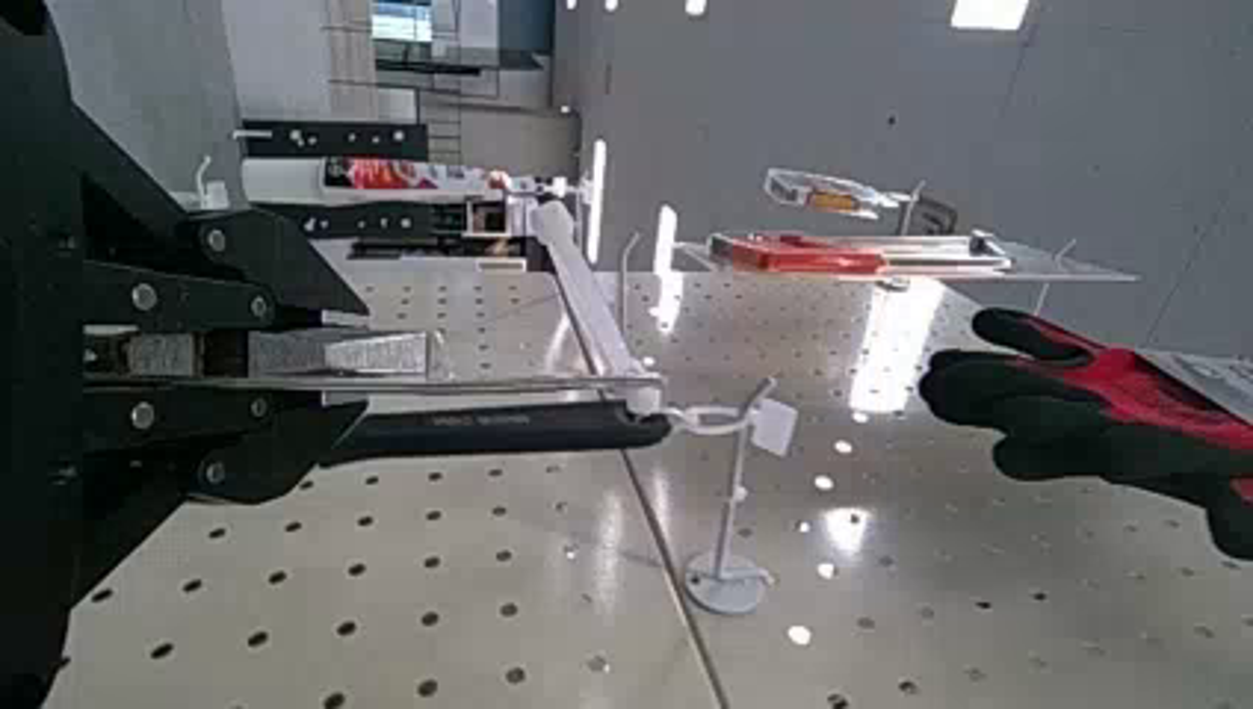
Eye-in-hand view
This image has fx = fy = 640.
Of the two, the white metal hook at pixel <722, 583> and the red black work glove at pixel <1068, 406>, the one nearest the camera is the red black work glove.
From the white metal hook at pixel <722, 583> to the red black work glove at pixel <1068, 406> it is 14.6 centimetres.
